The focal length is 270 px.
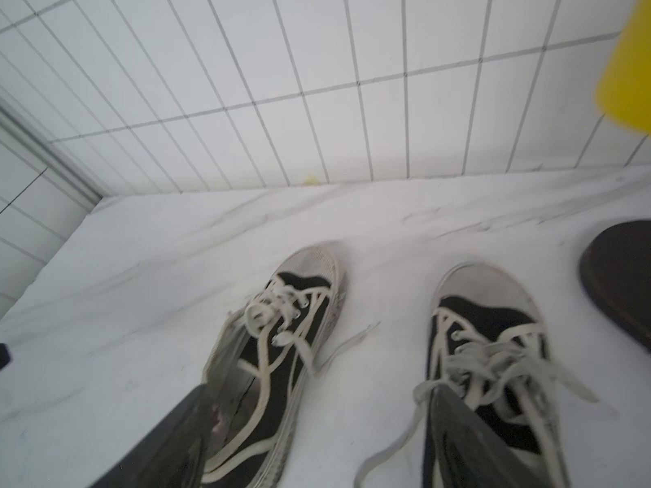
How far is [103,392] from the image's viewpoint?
0.345 metres

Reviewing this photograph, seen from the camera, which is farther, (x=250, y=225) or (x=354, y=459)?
(x=250, y=225)

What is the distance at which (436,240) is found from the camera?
0.338 metres

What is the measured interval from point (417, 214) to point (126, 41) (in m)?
0.444

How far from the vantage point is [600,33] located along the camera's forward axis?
10.77 inches

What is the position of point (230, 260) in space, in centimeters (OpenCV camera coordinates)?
(-14.5, 2.3, 41.8)

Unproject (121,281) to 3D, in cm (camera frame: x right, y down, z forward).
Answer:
(-34.7, 5.9, 46.0)

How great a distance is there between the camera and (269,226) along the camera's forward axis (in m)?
0.438

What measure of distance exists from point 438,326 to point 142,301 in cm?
42.2

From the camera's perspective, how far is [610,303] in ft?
0.777

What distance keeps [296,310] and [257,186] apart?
307 mm

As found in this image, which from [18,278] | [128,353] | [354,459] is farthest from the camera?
[18,278]

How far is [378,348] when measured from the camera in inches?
11.25

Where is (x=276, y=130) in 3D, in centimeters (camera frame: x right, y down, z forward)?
(-7.6, -16.2, 41.8)

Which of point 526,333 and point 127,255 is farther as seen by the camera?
point 127,255

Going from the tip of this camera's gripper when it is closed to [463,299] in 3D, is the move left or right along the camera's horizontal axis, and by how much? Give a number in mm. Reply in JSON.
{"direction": "right", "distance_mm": 125}

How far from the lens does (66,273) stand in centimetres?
51.5

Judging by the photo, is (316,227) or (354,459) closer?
(354,459)

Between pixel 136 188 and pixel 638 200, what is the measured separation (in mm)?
817

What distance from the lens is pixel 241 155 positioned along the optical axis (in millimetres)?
466

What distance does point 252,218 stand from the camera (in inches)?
18.09

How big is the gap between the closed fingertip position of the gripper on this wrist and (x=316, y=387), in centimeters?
20.5

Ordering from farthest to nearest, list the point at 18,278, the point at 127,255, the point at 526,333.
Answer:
the point at 18,278, the point at 127,255, the point at 526,333

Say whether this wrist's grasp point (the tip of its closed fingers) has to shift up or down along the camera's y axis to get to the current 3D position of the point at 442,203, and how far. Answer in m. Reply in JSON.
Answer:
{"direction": "up", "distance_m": 0.101}

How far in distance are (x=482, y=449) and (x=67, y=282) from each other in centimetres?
67.4

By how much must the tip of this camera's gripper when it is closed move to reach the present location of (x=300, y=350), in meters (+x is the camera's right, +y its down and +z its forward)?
(-0.022, 0.040, 0.154)

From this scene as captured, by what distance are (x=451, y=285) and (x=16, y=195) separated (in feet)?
2.689
